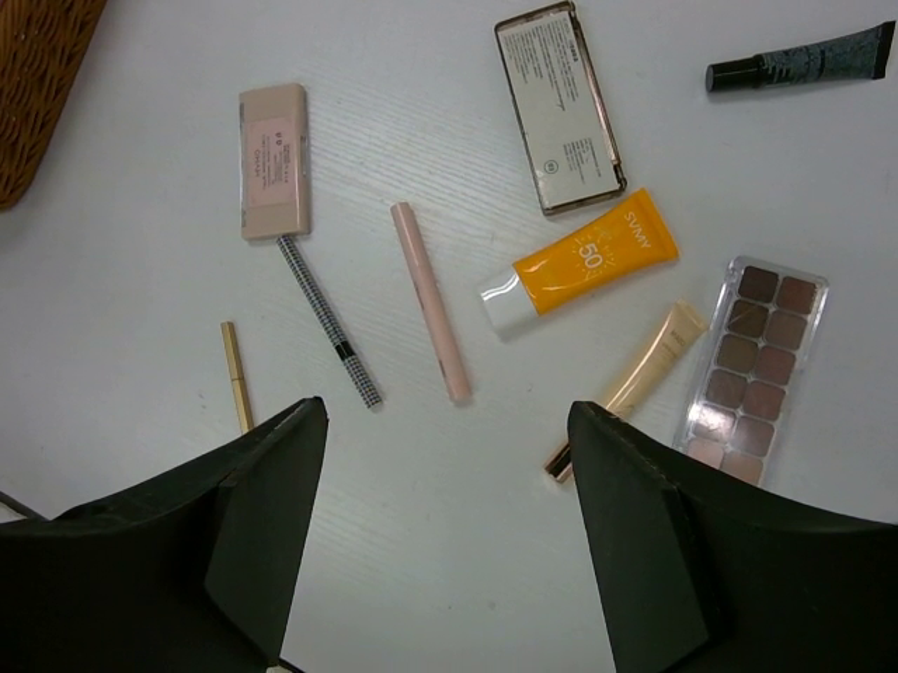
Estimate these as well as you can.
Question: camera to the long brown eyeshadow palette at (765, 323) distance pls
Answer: That's 307 mm.

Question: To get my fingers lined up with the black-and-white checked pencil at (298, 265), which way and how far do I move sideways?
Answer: 96 mm left.

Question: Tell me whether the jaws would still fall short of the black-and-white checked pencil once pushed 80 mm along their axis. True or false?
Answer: true

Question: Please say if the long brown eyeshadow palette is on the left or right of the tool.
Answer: Right.

